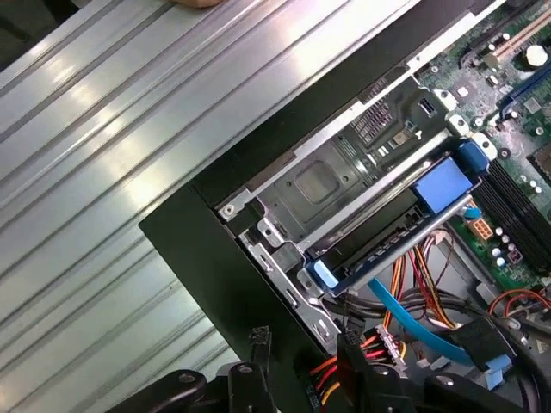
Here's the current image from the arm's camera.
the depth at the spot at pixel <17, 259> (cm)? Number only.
35.4
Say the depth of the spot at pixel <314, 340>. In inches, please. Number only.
6.9
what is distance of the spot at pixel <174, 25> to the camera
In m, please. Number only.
0.358
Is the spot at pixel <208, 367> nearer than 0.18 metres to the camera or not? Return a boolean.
false
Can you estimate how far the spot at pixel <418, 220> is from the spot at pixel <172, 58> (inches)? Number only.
11.9
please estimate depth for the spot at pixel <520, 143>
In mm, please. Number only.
325
